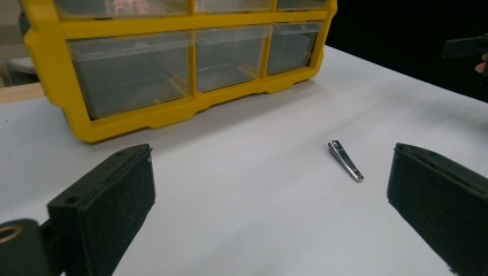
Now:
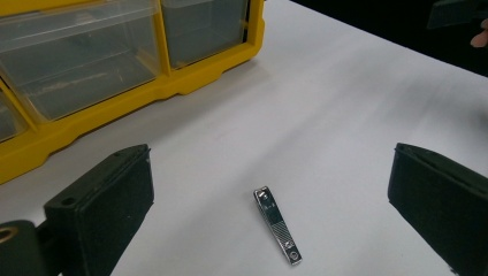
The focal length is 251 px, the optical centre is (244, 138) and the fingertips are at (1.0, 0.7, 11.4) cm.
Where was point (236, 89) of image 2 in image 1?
[302, 94]
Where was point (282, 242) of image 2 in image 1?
[350, 168]
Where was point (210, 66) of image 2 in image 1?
[287, 77]
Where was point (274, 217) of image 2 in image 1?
[343, 156]
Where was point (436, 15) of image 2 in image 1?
[449, 49]
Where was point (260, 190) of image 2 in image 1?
[333, 141]
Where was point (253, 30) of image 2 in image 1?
[315, 59]
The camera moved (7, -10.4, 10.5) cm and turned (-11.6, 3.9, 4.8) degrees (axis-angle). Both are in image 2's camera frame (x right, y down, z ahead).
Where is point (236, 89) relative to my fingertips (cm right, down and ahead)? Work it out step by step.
In image 1: (302, 94)
Lens distortion: small
Without the rotation = (302, 94) rotated by (11.6, -3.9, -4.8) degrees = (281, 36)
Shift in y = 36 - 89 = -53 px
Pixels from centre = 36 - 138 = -102 px
Depth = (focal length * move down - pixels from centre * move ahead) / shift = (251 * (-10.4) - (-102) * 10.5) / (-53) = (-2610.4 - (-1071)) / (-53) = -1539.4 / (-53) = 29.0 cm
Right of the camera = (x - centre x) * depth / focal length = (236 - 244) * 29.0 / 251 = -0.9 cm
Down from the camera = (y - centre y) * depth / focal length = (89 - 138) * 29.0 / 251 = -5.7 cm
From the fingertips = (right, down, depth) - fingertips = (-0.9, -5.7, 29.0) - (1.0, 0.7, 11.4) = (-1.9, -6.4, 17.6) cm
Between the fingers? no
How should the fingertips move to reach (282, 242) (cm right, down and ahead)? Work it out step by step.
In image 1: (350, 168)
Lens distortion: small
Without the rotation = (350, 168) rotated by (11.6, -3.9, -4.8) degrees = (330, 109)
Shift in y = 109 - 242 = -133 px
Pixels from centre = 109 - 138 = -29 px
Depth = (focal length * move down - pixels from centre * move ahead) / shift = (251 * (-10.4) - (-29) * 10.5) / (-133) = (-2610.4 - (-304.5)) / (-133) = -2305.9 / (-133) = 17.3 cm
Right of the camera = (x - centre x) * depth / focal length = (282 - 244) * 17.3 / 251 = 2.6 cm
Down from the camera = (y - centre y) * depth / focal length = (242 - 138) * 17.3 / 251 = 7.2 cm
From the fingertips = (right, down, depth) - fingertips = (2.6, 7.2, 17.3) - (1.0, 0.7, 11.4) = (1.6, 6.5, 5.9) cm
Between the fingers? no
